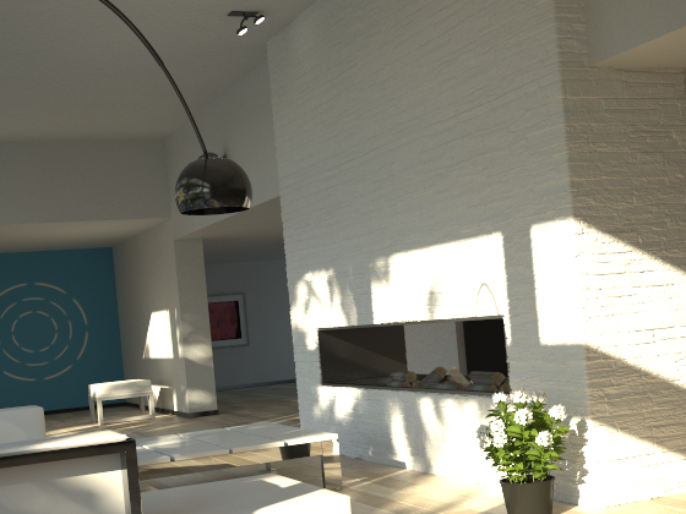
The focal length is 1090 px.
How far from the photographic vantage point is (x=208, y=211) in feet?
13.6

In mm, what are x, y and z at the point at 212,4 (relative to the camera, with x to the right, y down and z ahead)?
(-846, -1641, 7229)

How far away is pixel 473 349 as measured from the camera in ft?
33.5

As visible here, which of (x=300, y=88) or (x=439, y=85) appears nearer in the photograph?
(x=439, y=85)

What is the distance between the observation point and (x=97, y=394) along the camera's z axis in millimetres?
12034

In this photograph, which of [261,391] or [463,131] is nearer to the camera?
[463,131]

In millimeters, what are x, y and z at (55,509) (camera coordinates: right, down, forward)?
(-816, 719, 3078)

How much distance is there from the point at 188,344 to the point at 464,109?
6965 millimetres

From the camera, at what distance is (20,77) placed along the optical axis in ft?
28.7

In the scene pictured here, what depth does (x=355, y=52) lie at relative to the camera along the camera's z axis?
6.77 meters

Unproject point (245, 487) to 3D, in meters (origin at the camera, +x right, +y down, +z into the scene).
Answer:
(-0.34, 0.81, 3.79)

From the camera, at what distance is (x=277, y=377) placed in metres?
17.0

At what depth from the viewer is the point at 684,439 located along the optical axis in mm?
4883

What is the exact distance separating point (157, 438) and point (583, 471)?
2869 mm

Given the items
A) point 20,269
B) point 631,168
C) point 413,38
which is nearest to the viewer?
point 631,168

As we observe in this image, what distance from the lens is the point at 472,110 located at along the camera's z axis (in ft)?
18.0

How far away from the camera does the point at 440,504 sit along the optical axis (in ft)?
16.9

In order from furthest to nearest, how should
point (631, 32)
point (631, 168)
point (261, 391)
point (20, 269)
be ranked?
point (261, 391), point (20, 269), point (631, 168), point (631, 32)

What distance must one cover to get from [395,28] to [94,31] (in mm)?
2437

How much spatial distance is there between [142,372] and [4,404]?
2029 millimetres

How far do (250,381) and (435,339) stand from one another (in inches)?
269

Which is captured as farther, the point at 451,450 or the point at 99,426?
the point at 99,426

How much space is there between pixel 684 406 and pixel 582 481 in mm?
604
